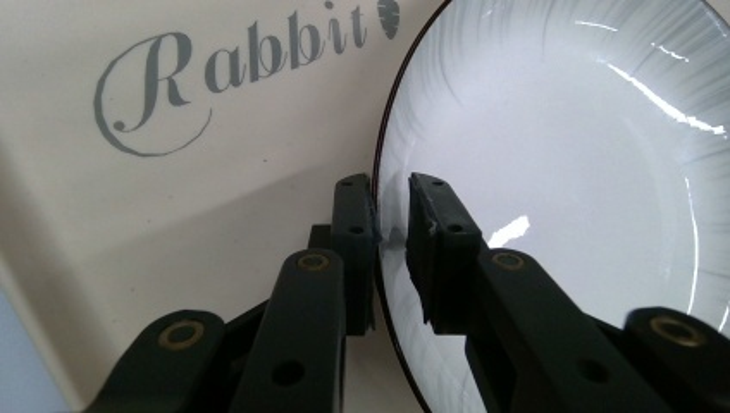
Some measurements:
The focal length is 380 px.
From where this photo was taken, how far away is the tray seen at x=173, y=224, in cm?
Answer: 10.1 cm
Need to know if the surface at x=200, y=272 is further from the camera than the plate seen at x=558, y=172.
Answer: no
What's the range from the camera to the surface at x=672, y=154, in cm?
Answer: 14.8 cm
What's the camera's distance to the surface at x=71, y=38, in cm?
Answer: 9.5 cm
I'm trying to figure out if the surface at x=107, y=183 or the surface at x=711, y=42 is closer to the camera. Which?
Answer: the surface at x=107, y=183
